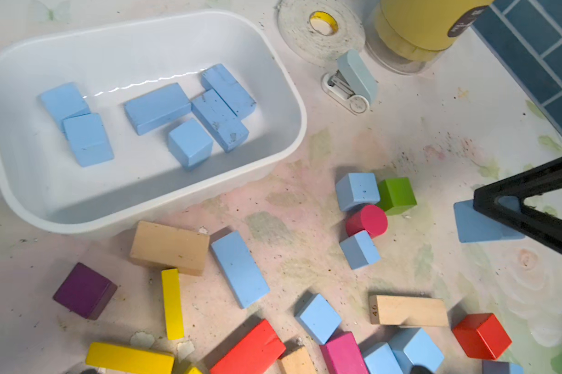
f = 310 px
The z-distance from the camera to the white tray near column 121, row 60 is 0.300 m.
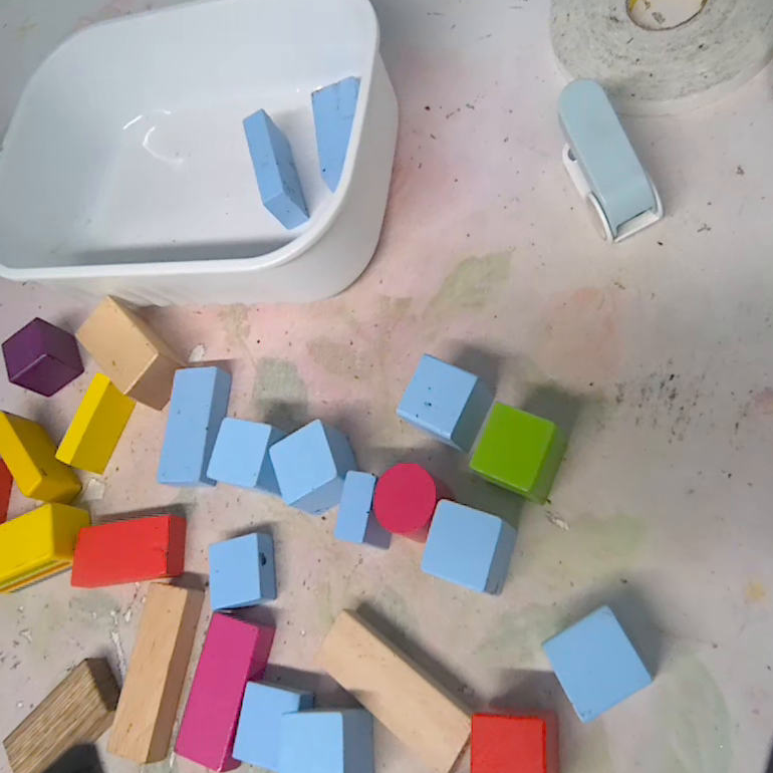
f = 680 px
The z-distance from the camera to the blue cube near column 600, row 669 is 0.253 m.
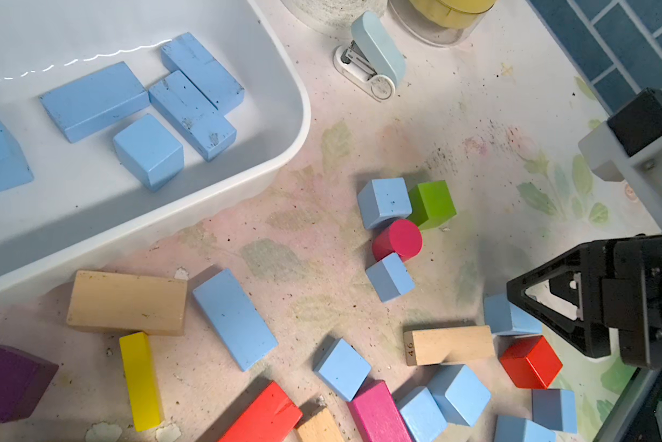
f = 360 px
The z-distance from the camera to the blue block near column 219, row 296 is 0.240 m.
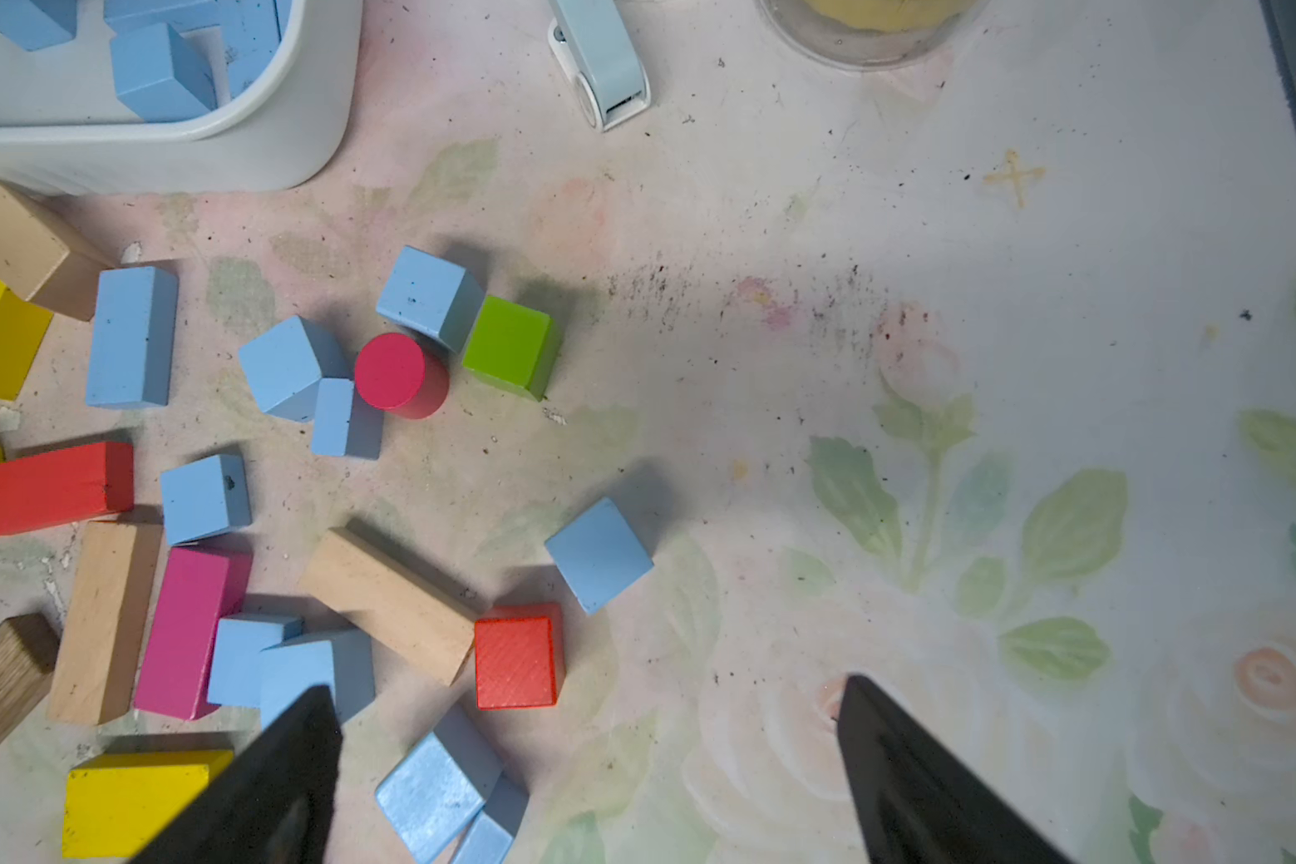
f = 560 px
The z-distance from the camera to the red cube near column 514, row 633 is 0.207 m.
